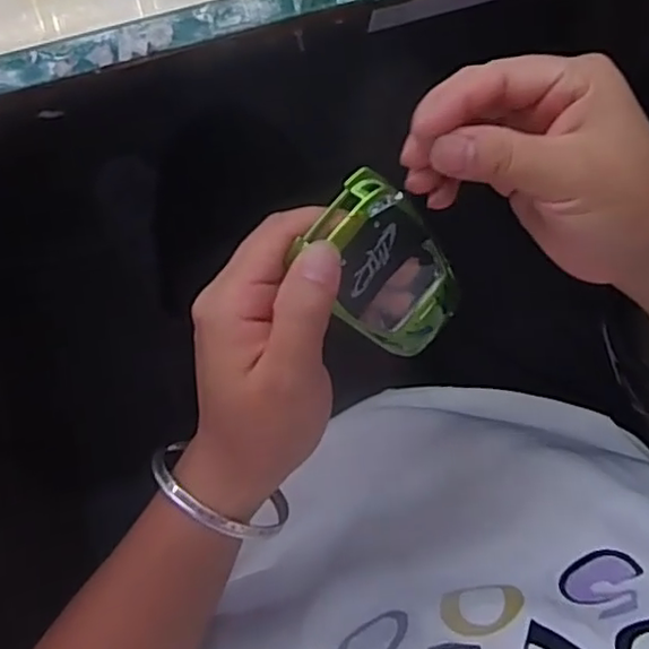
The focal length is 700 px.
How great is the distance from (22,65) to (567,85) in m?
0.252

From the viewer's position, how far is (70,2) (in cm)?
32.8

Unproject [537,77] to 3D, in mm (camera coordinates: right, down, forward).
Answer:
(75, -87, 234)

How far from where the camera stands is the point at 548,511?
35.5 centimetres

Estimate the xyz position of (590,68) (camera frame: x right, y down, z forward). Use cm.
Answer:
(9.4, -9.1, 23.4)

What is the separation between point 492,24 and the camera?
2.828 feet

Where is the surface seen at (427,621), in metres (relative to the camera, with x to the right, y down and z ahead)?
(0.045, 0.126, 0.308)

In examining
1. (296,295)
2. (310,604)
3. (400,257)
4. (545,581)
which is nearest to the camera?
(296,295)

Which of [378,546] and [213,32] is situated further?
[378,546]

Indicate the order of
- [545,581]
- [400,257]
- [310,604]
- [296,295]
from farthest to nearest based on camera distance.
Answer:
[310,604] → [545,581] → [400,257] → [296,295]

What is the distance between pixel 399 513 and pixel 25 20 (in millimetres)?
324

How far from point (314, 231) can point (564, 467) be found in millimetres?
209

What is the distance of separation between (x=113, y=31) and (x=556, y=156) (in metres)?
0.222

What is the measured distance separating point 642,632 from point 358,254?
17.7 centimetres

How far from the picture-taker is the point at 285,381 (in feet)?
0.793

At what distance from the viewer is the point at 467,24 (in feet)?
2.779

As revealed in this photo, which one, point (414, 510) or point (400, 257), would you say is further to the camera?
point (414, 510)

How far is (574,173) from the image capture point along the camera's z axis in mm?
228

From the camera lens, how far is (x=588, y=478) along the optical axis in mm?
358

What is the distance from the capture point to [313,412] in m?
0.258

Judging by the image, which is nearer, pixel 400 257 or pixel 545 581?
pixel 400 257

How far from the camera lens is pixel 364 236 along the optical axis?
25.2 centimetres

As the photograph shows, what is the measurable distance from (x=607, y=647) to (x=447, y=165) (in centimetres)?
19.1
